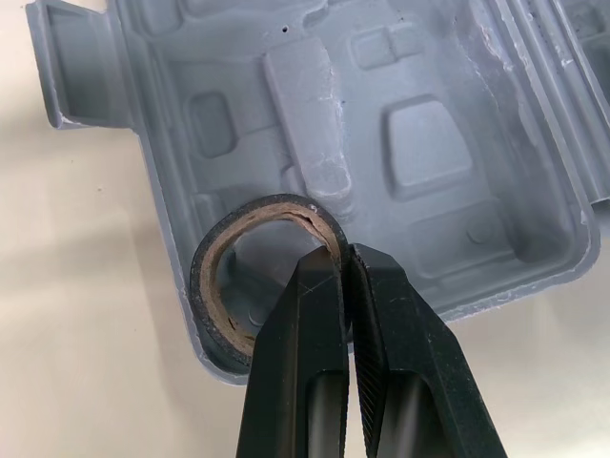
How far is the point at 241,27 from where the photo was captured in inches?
5.07

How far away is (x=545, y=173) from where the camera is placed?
4.59 inches

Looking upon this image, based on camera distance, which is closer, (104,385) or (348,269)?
(348,269)

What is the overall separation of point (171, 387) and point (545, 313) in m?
0.121

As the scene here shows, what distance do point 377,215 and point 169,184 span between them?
0.065m

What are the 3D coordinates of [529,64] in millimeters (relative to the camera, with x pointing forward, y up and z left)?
(118, 52, -71)

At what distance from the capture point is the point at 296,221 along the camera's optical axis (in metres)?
0.109

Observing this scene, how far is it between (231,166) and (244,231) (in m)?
0.025

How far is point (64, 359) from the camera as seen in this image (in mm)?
118

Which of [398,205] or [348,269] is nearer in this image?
[348,269]

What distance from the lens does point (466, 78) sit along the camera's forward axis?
0.416 ft

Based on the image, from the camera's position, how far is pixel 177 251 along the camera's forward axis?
0.353 ft

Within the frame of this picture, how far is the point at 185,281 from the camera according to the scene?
0.104m

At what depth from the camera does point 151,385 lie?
11.5 centimetres

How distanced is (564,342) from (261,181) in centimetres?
11.0

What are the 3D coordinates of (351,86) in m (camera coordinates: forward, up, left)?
(0.127, 0.048, -0.015)

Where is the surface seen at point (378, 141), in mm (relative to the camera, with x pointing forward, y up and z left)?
(124, 28, -24)

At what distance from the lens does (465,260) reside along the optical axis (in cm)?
11.8

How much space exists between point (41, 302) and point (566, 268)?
0.161 meters

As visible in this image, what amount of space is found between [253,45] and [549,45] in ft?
0.312
